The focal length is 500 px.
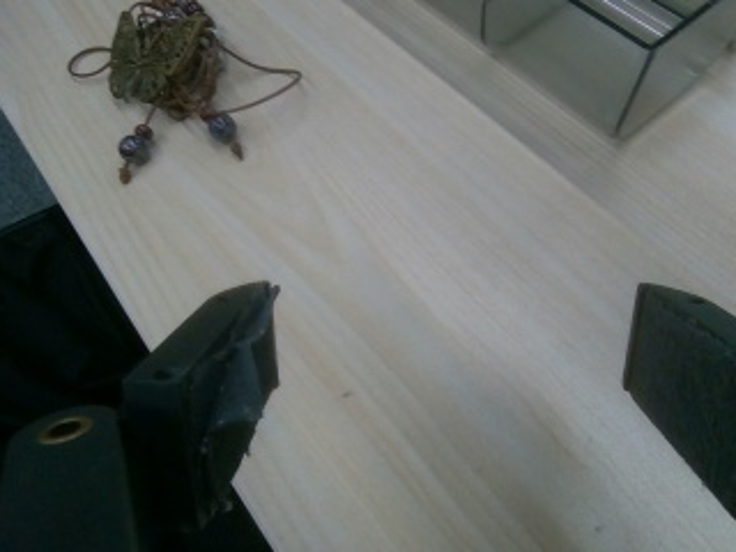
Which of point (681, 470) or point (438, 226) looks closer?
point (681, 470)

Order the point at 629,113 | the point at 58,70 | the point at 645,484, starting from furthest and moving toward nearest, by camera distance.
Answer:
the point at 58,70 > the point at 629,113 > the point at 645,484

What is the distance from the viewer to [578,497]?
12.4cm

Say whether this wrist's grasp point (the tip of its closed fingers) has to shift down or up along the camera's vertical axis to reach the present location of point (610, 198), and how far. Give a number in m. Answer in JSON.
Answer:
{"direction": "up", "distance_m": 0.032}

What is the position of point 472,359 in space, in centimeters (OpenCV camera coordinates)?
(3.0, 2.4, 14.3)

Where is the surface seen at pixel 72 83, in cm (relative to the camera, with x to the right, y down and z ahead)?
(-12.2, -7.9, 21.4)

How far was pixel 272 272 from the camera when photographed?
0.163 m

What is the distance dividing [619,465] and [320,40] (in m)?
0.187

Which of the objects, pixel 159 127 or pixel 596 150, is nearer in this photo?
pixel 596 150

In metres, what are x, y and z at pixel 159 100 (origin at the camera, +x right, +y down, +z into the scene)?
(-0.078, -0.067, 0.194)

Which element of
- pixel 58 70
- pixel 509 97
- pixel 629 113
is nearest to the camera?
pixel 629 113

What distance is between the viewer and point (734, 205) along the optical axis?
15.2 cm

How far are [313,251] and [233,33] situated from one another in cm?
11.4

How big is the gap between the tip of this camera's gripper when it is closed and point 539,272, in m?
0.054

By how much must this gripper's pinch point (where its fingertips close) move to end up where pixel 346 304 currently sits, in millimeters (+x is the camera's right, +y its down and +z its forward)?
(-23, 2, 44)

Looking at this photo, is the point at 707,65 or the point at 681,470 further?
the point at 707,65

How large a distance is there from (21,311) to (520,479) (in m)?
0.269

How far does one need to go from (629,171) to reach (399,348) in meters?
0.097

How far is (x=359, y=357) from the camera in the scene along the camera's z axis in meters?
0.148

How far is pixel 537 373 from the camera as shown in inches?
5.45

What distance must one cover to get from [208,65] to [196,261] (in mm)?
79

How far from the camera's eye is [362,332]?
0.495ft

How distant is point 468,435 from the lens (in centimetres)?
13.4

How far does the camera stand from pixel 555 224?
0.157 meters

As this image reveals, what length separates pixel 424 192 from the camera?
0.168m

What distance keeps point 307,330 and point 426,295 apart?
0.124 feet

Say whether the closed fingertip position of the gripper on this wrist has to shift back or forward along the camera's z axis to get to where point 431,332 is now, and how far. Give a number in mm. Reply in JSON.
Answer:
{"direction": "forward", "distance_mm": 36}
